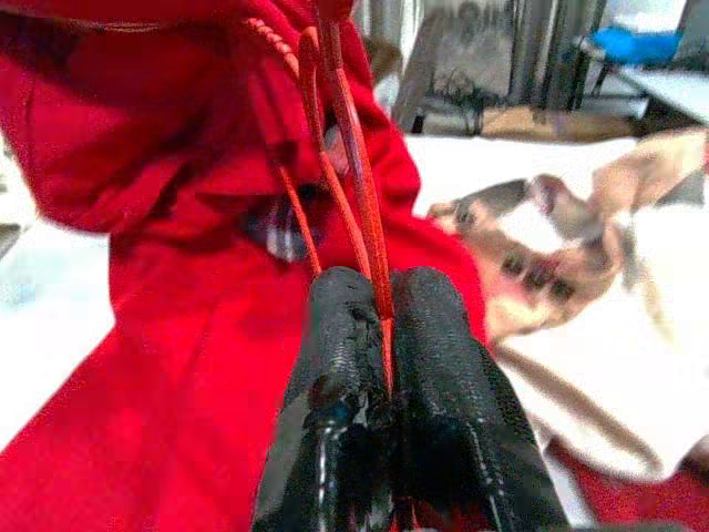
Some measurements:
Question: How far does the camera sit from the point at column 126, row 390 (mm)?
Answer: 263 millimetres

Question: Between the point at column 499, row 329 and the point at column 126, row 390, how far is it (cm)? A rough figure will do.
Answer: 21 centimetres

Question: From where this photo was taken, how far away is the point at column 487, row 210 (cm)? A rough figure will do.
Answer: 28 centimetres

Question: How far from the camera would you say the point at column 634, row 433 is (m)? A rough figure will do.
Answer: 0.19 metres

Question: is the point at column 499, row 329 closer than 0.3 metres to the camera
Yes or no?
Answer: yes

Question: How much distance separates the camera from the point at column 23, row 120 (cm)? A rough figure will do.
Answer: 24 centimetres

